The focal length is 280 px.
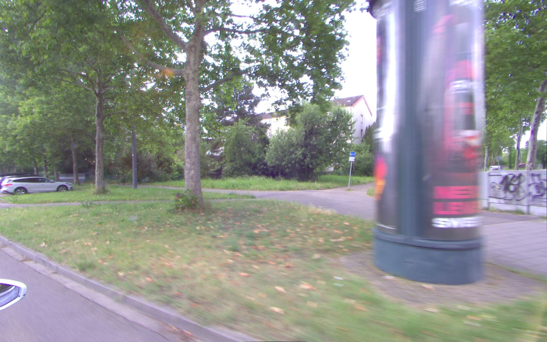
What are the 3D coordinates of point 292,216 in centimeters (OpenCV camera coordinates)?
(61, 123, 897)

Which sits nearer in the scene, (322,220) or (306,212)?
(322,220)

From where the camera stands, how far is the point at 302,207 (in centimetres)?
1121

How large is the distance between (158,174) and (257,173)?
12375 mm

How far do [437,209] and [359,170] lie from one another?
3702cm

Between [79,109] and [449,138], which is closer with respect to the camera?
[449,138]

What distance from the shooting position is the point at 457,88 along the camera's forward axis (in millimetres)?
3661

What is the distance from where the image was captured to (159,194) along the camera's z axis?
17.3 m

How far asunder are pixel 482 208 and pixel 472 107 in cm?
132

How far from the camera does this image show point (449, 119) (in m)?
3.66

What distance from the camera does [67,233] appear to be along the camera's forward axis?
6521 mm

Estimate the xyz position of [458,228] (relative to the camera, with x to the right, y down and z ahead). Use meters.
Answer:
(2.44, 0.67, 3.69)

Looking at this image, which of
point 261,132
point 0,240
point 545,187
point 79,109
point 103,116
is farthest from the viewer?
point 261,132

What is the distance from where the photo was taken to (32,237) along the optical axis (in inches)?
249

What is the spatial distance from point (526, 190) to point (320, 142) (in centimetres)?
1806

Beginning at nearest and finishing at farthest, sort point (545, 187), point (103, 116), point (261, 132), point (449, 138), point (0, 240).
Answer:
point (449, 138)
point (0, 240)
point (545, 187)
point (103, 116)
point (261, 132)

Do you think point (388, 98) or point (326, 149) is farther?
point (326, 149)

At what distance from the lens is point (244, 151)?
3458cm

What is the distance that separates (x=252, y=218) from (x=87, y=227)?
14.0 feet

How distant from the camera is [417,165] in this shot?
3764mm

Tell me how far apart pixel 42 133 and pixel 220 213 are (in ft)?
72.2

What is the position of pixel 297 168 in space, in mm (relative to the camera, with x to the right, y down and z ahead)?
(2346, -772, 28439)

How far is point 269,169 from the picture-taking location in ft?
102
